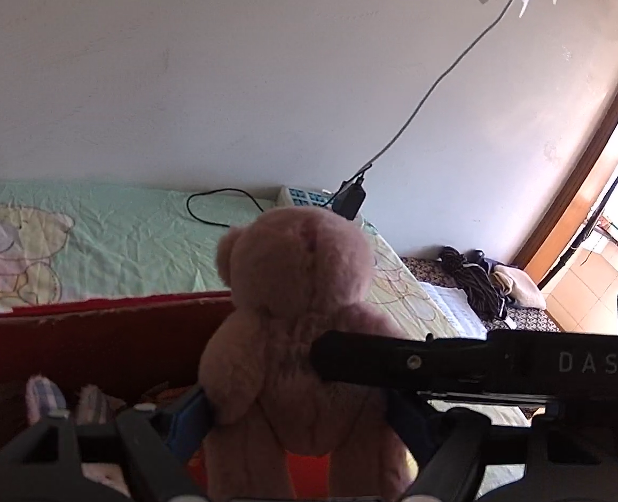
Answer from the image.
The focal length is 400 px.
Input: Do you have the sheet in sight?
Output: Yes
Input: Is there a red cardboard box in this image?
Output: Yes
